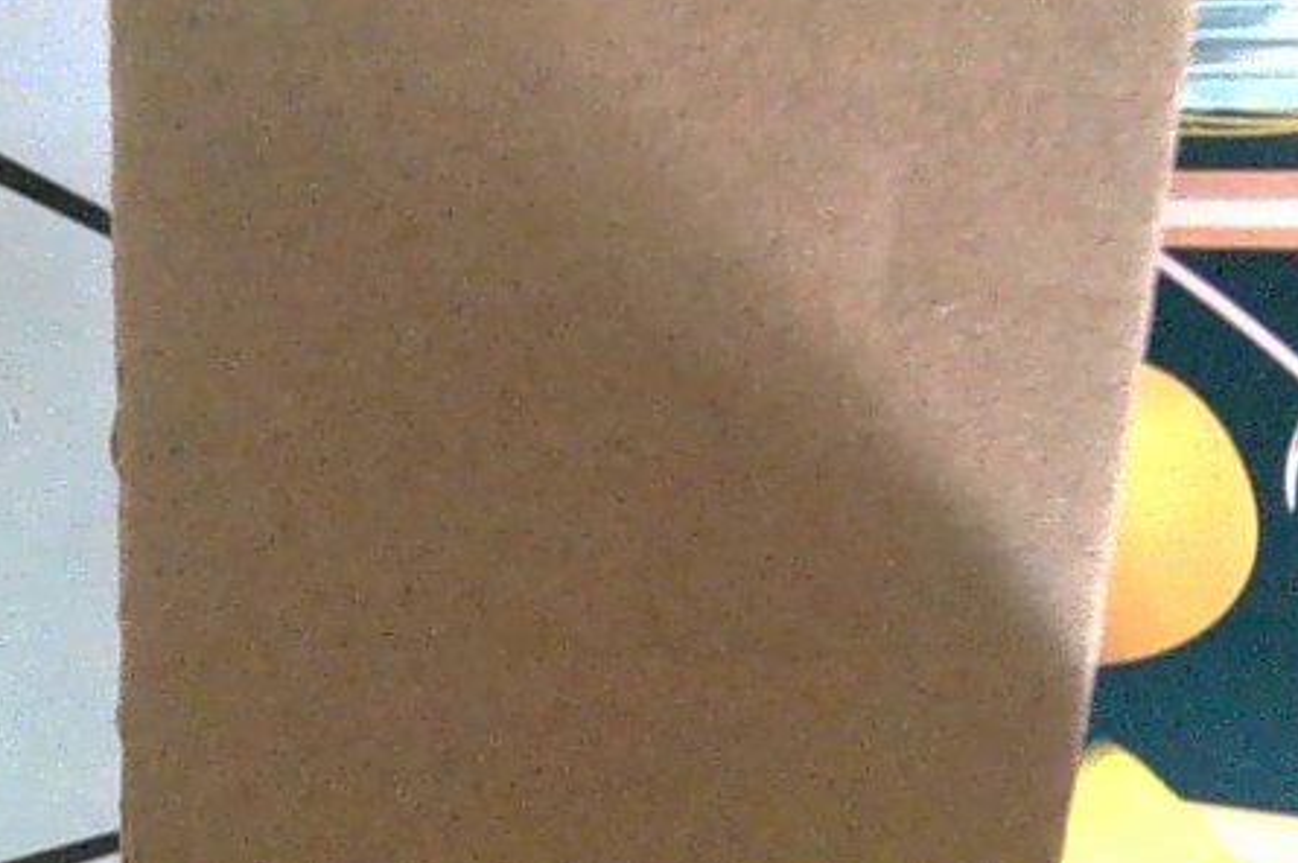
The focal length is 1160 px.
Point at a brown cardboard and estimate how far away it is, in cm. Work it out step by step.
Pixel: (634, 272)
Edges: (126, 580), (1101, 580)
Span in the image = 1101 - 126 = 975 px
Actual span ≈ 4.9 cm
Depth = focal length * actual span / span in the image = 1160 * 4.9 / 975 = 5.8 cm
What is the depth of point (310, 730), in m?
0.06
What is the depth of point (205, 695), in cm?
5.7
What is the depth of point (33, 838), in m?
0.18
